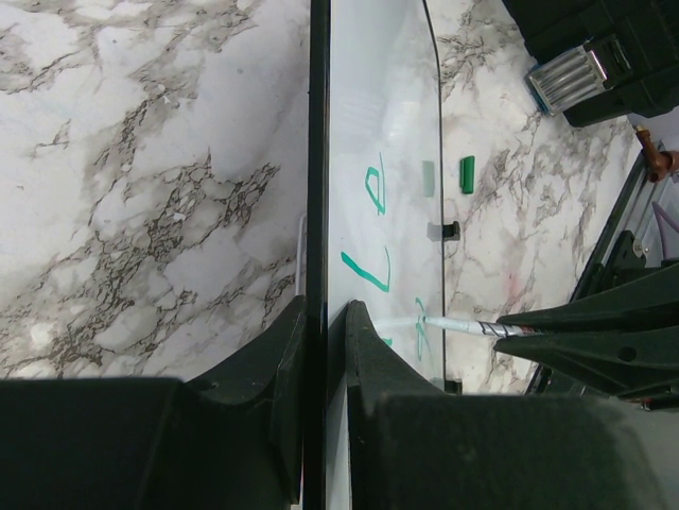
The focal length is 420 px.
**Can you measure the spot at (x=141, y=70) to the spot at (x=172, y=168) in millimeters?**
about 72 millimeters

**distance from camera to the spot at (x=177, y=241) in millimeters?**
about 298 millimeters

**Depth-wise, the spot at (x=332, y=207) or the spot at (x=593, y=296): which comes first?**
the spot at (x=332, y=207)

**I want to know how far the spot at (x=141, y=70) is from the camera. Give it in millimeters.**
about 294 millimeters

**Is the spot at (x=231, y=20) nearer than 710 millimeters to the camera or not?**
yep

